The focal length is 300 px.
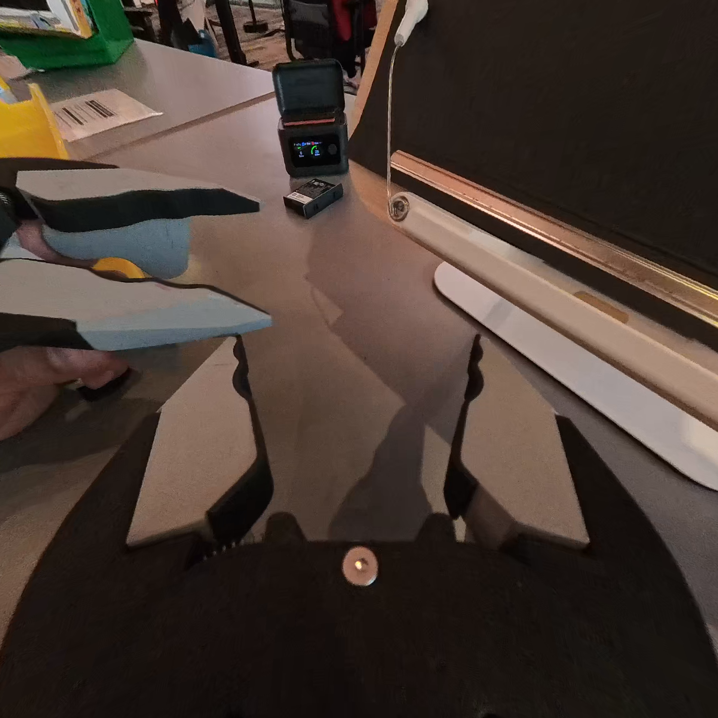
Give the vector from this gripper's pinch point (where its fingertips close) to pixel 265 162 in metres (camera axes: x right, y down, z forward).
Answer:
(-0.120, -0.241, 0.237)

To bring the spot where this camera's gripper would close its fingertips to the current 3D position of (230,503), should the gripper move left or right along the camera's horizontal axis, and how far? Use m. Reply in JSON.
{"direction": "left", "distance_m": 0.027}

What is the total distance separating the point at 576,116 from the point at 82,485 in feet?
0.953

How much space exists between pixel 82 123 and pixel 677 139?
740 millimetres

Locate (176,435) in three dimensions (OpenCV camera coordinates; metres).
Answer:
(-0.047, 0.020, 0.078)

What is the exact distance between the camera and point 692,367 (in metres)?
0.089

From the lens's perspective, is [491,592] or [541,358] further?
[541,358]

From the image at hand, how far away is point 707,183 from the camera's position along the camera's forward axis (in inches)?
3.65

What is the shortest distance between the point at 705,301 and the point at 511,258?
0.059 meters

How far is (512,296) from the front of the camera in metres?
0.120

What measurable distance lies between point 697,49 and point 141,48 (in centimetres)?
120.1

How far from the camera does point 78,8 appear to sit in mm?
593

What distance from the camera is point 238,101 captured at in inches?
20.55

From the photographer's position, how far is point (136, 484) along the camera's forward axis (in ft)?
0.217

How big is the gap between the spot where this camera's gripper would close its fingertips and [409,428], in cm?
7.0

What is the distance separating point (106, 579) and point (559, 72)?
0.194 meters

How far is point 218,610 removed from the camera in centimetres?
4.5

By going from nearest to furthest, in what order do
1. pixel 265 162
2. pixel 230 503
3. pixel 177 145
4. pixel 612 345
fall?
pixel 230 503
pixel 612 345
pixel 265 162
pixel 177 145

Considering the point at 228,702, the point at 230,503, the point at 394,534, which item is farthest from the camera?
the point at 394,534

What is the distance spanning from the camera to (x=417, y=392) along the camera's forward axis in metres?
0.195

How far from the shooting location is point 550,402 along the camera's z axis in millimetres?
187

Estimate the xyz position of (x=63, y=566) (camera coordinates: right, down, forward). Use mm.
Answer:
(-52, 36, 53)

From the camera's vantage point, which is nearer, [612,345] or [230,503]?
[230,503]

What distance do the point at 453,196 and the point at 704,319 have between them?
102mm

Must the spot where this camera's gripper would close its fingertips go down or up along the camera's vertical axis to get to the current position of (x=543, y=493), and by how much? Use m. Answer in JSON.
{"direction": "down", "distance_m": 0.043}

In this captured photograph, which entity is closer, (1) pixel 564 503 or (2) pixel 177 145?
(1) pixel 564 503

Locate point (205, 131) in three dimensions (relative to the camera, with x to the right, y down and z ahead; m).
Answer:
(-0.232, -0.344, 0.455)
